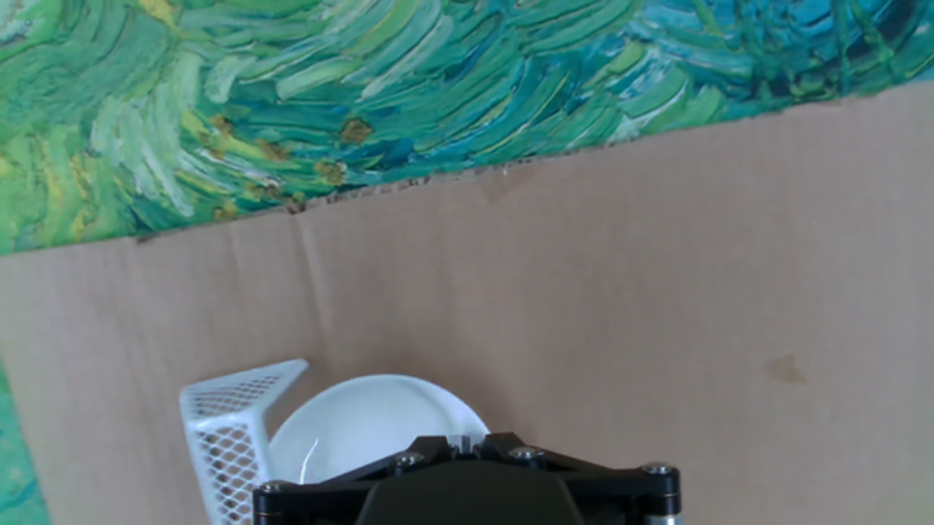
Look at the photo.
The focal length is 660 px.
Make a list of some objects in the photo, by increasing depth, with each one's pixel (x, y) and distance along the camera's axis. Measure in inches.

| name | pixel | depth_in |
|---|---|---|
| white mesh plastic rack | [226, 436] | 9.3 |
| white plate | [348, 426] | 10.7 |
| brown cardboard sheet | [745, 306] | 11.0 |

